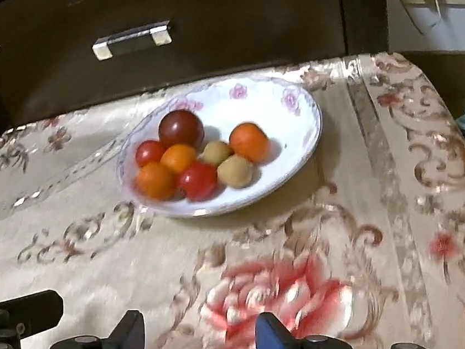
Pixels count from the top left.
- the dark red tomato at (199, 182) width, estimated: 3.0cm.
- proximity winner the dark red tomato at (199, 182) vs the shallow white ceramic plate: The dark red tomato.
